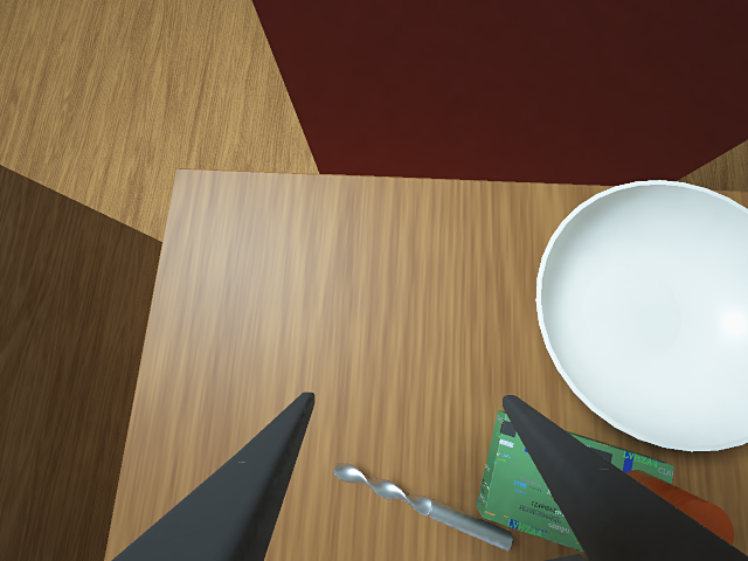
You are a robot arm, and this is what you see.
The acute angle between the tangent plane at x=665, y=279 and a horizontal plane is 3°.
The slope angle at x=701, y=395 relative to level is 41°.
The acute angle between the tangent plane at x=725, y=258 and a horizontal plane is 47°.
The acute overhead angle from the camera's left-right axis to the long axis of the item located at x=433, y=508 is 21°.
